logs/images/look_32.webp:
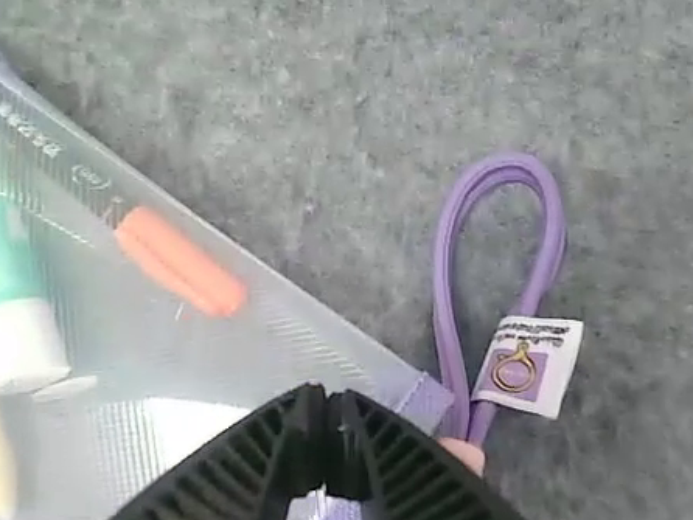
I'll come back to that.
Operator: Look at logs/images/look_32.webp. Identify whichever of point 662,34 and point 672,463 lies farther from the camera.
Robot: Point 662,34.
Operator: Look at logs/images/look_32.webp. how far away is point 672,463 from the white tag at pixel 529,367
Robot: 57 mm.
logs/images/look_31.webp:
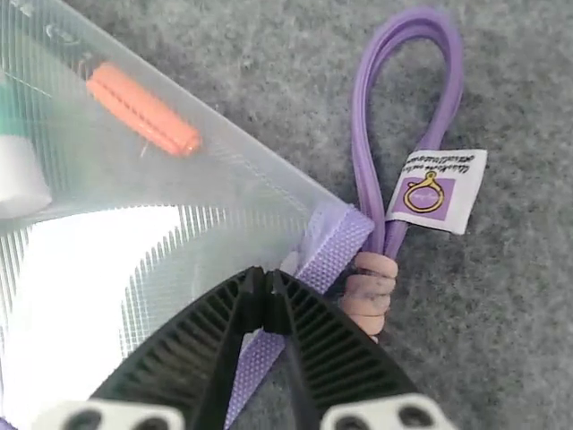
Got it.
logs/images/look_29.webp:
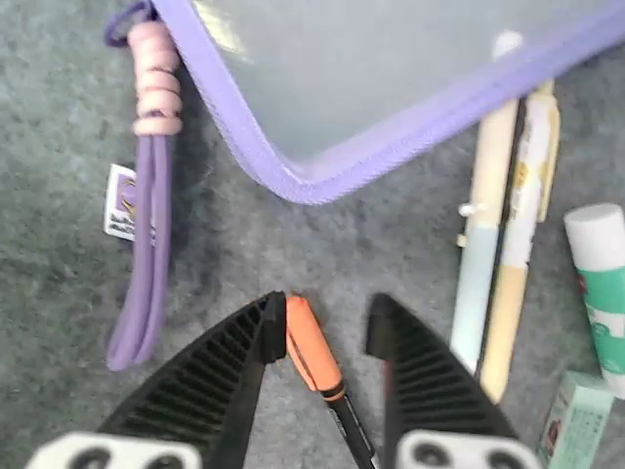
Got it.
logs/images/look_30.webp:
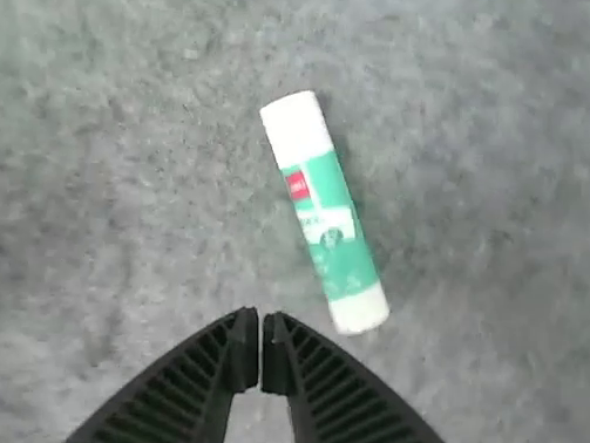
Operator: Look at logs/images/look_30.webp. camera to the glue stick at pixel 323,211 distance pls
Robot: 174 mm.
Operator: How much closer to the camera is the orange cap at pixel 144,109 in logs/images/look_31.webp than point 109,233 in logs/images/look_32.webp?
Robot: 61 mm.
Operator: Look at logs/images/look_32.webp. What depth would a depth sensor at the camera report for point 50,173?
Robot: 219 mm.
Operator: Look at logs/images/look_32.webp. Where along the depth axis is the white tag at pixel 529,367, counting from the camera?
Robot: 185 mm.
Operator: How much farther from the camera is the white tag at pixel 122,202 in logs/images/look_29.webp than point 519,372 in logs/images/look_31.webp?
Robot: 38 mm.
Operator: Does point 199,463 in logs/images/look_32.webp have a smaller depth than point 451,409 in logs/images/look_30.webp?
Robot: Yes.
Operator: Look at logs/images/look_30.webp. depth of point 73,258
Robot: 184 mm.
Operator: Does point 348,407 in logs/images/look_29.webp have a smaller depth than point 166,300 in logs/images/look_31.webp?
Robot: No.
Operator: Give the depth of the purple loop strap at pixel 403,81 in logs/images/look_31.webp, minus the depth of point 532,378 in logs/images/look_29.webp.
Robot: -34 mm.
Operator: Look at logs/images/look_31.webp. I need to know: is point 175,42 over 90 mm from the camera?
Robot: Yes.
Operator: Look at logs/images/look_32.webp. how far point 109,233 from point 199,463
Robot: 124 mm.
